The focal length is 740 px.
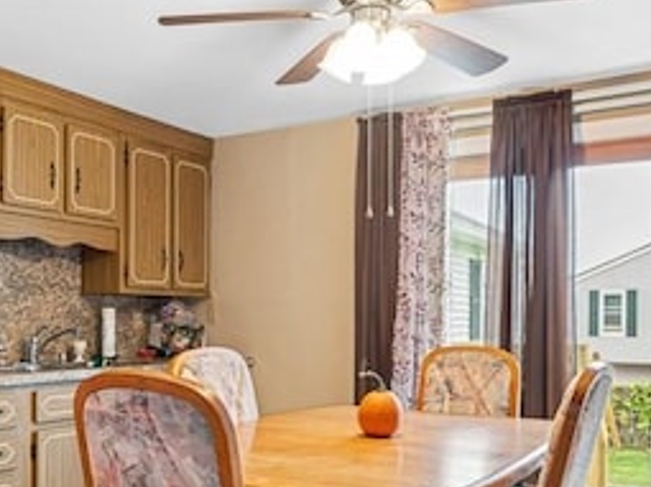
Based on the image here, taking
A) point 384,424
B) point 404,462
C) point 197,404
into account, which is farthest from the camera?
point 384,424

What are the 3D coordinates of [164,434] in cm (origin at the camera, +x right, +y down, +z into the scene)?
(-32, 38, 140)

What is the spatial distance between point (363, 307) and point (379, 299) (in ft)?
0.33

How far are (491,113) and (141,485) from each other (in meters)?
3.07

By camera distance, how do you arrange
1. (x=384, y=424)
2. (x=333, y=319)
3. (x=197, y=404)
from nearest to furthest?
(x=197, y=404)
(x=384, y=424)
(x=333, y=319)

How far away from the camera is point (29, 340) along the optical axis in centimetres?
399

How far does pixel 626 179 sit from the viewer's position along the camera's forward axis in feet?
12.7

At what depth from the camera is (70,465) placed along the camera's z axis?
11.2ft

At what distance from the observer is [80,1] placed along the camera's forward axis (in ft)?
9.52

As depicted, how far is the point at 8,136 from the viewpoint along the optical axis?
144 inches

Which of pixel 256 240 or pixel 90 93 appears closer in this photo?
pixel 90 93

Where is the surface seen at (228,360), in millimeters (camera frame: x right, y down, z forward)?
(-371, 451, 2743)

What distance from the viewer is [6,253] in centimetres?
394

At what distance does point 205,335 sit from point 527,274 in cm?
222

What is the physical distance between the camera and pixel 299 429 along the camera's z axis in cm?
237

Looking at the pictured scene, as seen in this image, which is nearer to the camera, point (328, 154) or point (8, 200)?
point (8, 200)

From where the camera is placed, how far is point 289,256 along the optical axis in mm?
4645

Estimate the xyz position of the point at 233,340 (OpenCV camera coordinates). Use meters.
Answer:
(-0.61, 0.65, 4.81)

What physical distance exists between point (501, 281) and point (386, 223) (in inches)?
30.0

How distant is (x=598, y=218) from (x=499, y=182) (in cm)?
53

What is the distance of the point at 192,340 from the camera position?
4802mm

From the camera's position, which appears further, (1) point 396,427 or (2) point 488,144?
(2) point 488,144

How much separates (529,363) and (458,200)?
3.39 feet
